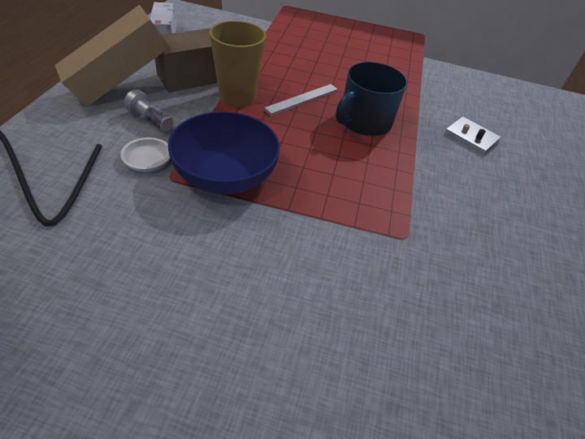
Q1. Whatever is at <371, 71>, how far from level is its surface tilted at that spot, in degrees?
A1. 89 deg

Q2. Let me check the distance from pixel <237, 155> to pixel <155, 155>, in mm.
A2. 99 mm

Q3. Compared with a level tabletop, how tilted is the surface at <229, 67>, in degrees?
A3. 83 deg

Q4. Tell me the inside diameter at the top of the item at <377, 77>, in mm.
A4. 77 mm

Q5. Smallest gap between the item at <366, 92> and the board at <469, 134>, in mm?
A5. 75 mm

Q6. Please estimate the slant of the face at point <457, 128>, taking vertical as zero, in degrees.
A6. 88 deg

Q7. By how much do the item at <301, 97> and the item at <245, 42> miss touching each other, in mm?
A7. 23 mm

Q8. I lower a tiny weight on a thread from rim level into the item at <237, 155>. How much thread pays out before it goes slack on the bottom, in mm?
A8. 36 mm

